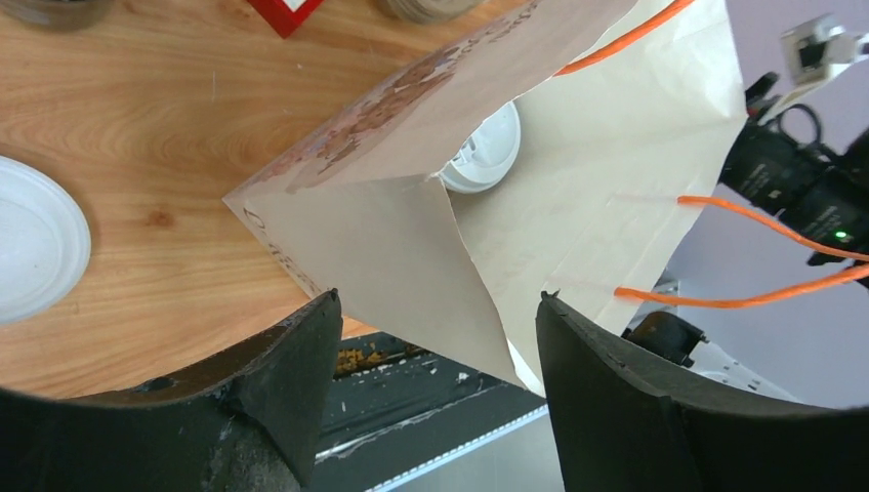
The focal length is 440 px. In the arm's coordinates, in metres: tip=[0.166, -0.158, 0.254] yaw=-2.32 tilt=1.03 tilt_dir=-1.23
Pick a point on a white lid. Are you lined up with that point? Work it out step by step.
White lid: at (43, 224)
Spot straight below the gripper: (242, 261)
Offset right in the picture ≈ -0.114 m
Offset up in the picture ≈ 0.026 m
Picture right, in the arm's axes = (cos(yaw), sin(yaw)) = (cos(-2.32), sin(-2.32)) = (-0.681, -0.732)
Picture up, in the arm's axes = (-sin(yaw), cos(yaw)) = (0.732, -0.681)
Move = offset right × picture right + offset up × picture up = -0.114 × (-0.681, -0.732) + 0.026 × (0.732, -0.681) = (0.097, 0.066) m
Target = tip + move = (0.166, -0.158) + (0.097, 0.066) = (0.263, -0.092) m
Distance to move = √(0.097² + 0.066²) = 0.117 m
Lined up (within 0.02 m)? 0.117 ≥ 0.02, so no
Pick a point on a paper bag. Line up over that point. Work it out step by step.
Paper bag: at (439, 260)
Spot straight below the gripper: (242, 261)
Offset right in the picture ≈ 0.005 m
Offset up in the picture ≈ 0.014 m
Picture right, in the arm's axes = (cos(yaw), sin(yaw)) = (cos(-2.32), sin(-2.32)) = (-0.681, -0.732)
Picture up, in the arm's axes = (-sin(yaw), cos(yaw)) = (0.732, -0.681)
Move = offset right × picture right + offset up × picture up = 0.005 × (-0.681, -0.732) + 0.014 × (0.732, -0.681) = (0.007, -0.013) m
Target = tip + move = (0.166, -0.158) + (0.007, -0.013) = (0.173, -0.171) m
Distance to move = √(0.007² + (-0.013)²) = 0.015 m
Lined up before the move (within 0.02 m)? 0.015 < 0.02, so yes
